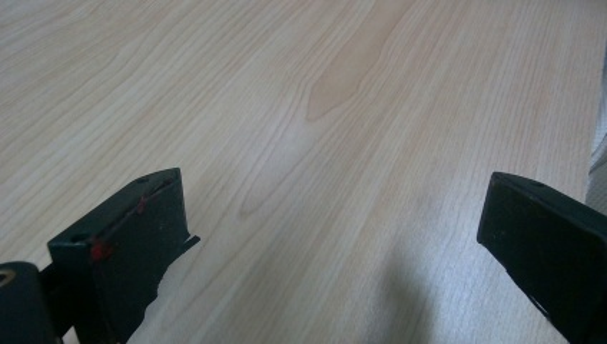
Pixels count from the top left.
Prompt: How much further from the lens than the point at (185,303) is the point at (245,145) in metres?
Response: about 0.04 metres

Prompt: Is the point at (521,295) or the point at (397,65) the nearer one?
Response: the point at (521,295)

Prompt: The point at (563,212) or the point at (152,148), which one's closer?
Response: the point at (563,212)

Prompt: The point at (278,144) — depth in metres?
Response: about 0.15 metres

Prompt: How far is the point at (185,303) away from the point at (278,144) in metres?
Response: about 0.08 metres

